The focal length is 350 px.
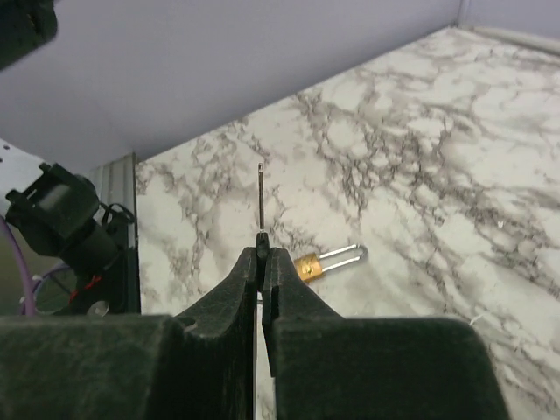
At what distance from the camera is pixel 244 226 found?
0.459m

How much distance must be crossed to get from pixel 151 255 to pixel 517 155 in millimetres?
484

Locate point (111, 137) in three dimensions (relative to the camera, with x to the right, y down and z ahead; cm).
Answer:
(-32.8, -14.2, 66.0)

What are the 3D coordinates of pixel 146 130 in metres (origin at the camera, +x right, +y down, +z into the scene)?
(-0.265, -0.159, 0.674)

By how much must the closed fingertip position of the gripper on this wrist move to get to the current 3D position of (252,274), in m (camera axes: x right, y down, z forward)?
(-0.003, 0.002, -0.038)

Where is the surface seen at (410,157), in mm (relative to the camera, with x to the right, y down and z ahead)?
(174, -72, 462)

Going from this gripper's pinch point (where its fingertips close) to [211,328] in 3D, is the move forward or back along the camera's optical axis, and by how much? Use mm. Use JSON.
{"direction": "back", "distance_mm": 81}

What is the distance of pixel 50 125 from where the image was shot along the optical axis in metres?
0.613

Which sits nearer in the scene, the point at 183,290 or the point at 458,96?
the point at 183,290

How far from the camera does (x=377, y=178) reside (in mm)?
452

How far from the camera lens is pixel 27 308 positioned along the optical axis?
32.9cm

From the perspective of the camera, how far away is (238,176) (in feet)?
1.778

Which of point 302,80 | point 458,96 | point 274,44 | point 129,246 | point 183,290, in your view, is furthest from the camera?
point 302,80

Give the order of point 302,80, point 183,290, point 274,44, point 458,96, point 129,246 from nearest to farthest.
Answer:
point 183,290 < point 129,246 < point 458,96 < point 274,44 < point 302,80

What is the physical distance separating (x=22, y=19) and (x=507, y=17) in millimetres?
752

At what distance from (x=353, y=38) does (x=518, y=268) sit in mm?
555

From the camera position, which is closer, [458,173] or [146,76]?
[458,173]

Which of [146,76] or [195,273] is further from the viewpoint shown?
[146,76]

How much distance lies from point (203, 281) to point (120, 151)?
40.9 centimetres

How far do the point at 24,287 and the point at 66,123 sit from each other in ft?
1.291

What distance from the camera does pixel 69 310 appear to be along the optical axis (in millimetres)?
432

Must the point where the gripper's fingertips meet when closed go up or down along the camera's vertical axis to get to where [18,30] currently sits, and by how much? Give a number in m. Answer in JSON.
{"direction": "up", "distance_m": 0.138}

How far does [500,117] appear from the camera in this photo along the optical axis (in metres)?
0.470

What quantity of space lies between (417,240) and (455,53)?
0.446 m

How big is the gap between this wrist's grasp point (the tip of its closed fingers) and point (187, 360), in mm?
112

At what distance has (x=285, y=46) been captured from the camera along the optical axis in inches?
25.97

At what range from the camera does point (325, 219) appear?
42.7 cm
